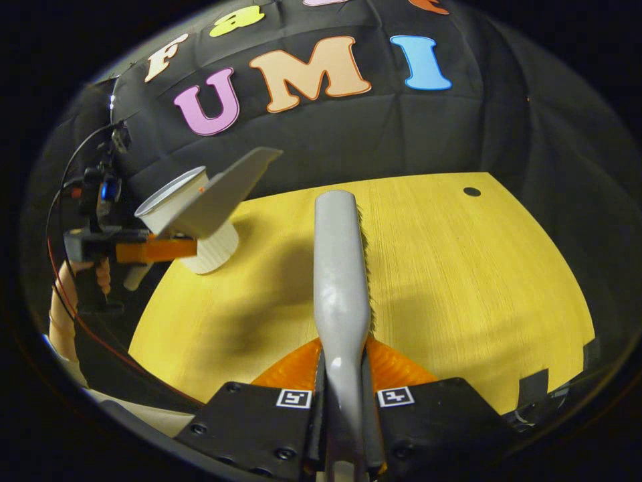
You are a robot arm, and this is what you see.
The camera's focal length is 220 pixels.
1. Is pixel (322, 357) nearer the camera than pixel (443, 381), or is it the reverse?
Pixel (443, 381).
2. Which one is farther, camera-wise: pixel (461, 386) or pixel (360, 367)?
Pixel (360, 367).
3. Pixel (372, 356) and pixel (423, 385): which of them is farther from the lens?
Pixel (372, 356).
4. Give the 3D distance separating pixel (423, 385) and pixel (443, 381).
9 mm.
